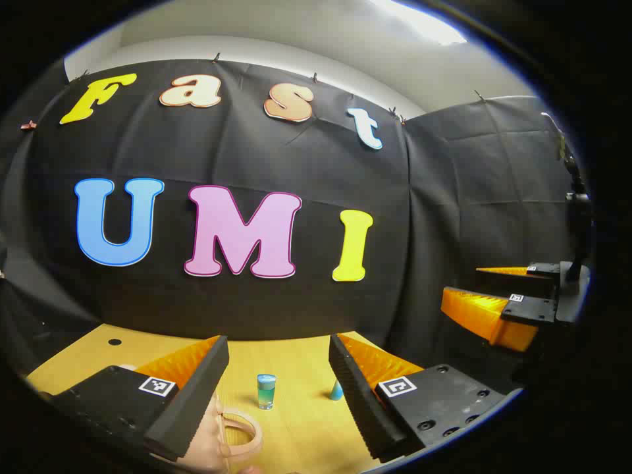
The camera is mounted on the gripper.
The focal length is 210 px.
Operator: Determine whether the pale blue cap at column 266, row 380 is positioned at a distance of less than 0.5 meters from the camera. True or false?
Robot: true
Operator: If you measured straight from the small blue cone-shaped tube at column 336, row 390 to the light wooden tabletop at column 293, row 359 with a ruler, what would you get? Use a full sentence.
Robot: Measured in 3D, the distance from the small blue cone-shaped tube at column 336, row 390 to the light wooden tabletop at column 293, row 359 is 0.244 meters.
Operator: Need to know how much deeper the light wooden tabletop at column 293, row 359 is than the small blue cone-shaped tube at column 336, row 390. Use a full sentence.
Robot: With the small blue cone-shaped tube at column 336, row 390 set to zero depth, the light wooden tabletop at column 293, row 359 sits at 0.205 meters.
Operator: How far away does point column 189, row 194 sit from the point where this was shot? Use a full sentence.
Robot: The camera is separated from point column 189, row 194 by 0.533 meters.
Operator: Answer this for the image: point column 187, row 165 closer to the camera than point column 245, row 143? True or false?
Robot: true
Operator: Let me know the depth of point column 134, row 291. Use a full sentence.
Robot: The camera's distance to point column 134, row 291 comes out to 0.475 meters.
